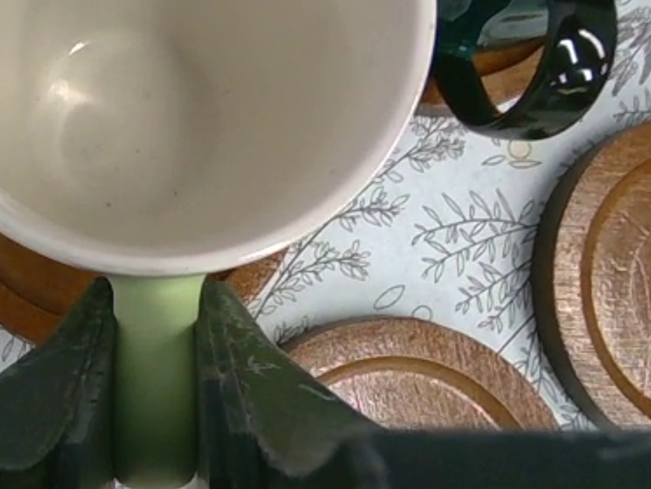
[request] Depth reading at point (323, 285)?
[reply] 0.228 meters.
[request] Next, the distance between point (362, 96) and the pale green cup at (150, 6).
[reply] 0.061 meters.
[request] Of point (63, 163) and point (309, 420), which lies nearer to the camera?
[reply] Point (309, 420).
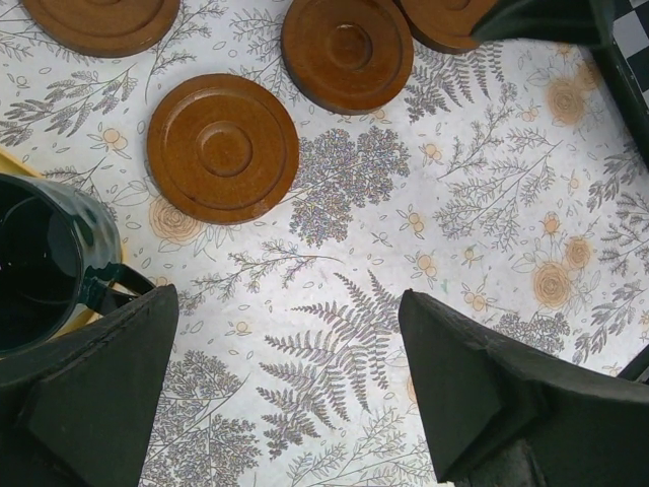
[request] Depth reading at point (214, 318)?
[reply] 0.310 meters.
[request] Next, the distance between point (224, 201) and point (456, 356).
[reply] 0.240 meters.
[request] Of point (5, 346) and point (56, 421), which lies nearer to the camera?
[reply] Point (56, 421).
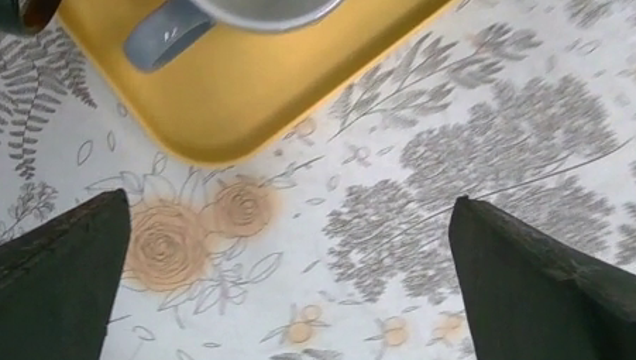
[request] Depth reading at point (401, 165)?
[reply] 0.296 meters.
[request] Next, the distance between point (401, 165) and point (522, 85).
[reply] 0.072 meters.
